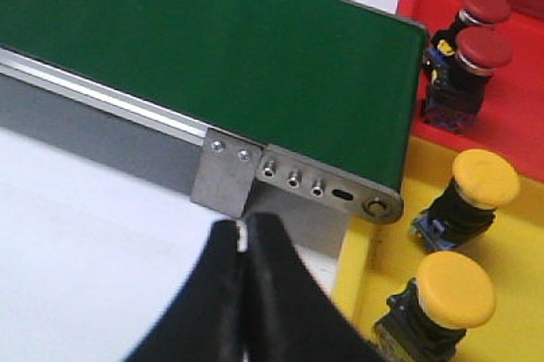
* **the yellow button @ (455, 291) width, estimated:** 3.6 cm
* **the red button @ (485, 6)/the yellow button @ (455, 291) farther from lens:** the red button
